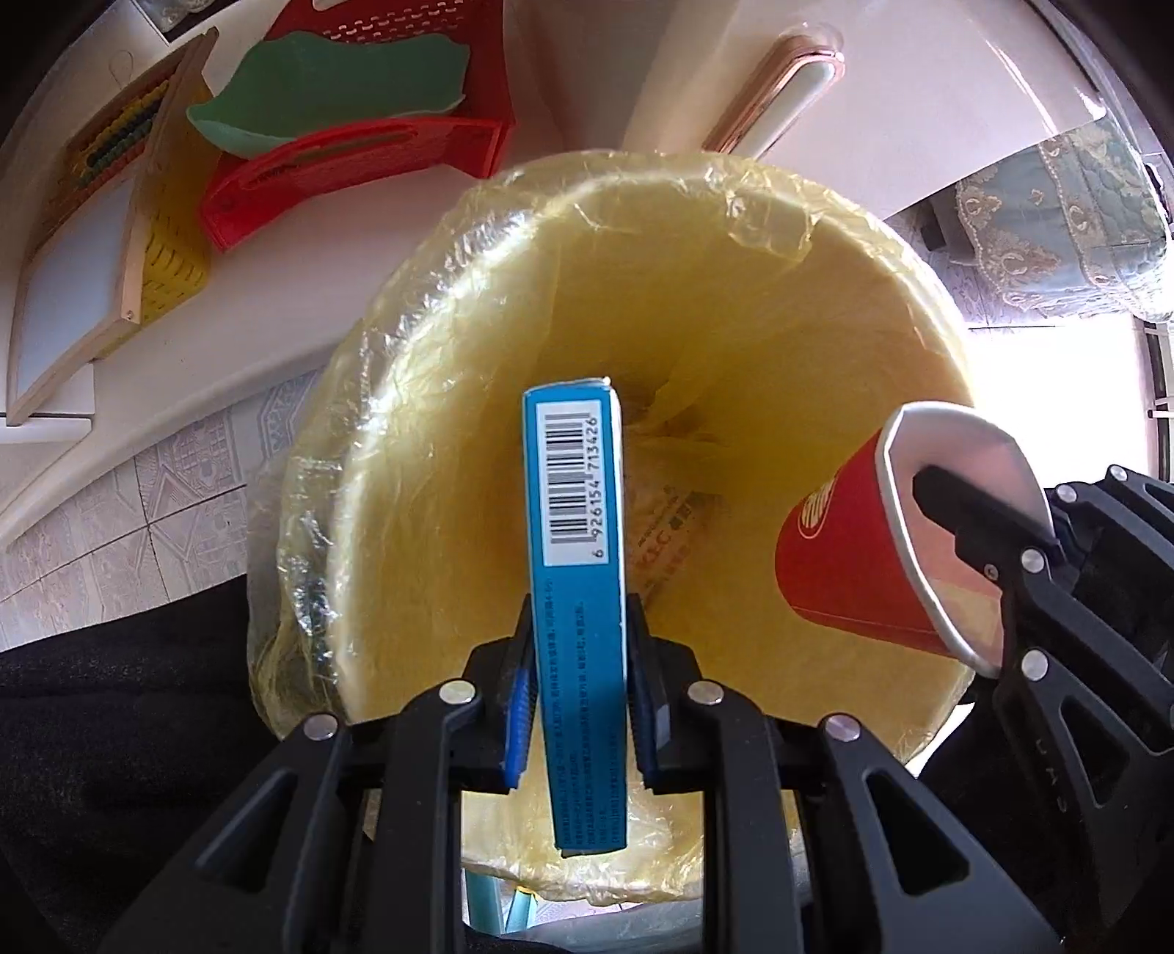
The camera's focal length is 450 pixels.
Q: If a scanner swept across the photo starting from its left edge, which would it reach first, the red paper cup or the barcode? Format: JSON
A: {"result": "the barcode"}
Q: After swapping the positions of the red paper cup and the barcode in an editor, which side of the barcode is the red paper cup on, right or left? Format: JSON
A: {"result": "left"}
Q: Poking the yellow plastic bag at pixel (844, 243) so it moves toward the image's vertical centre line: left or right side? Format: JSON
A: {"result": "right"}
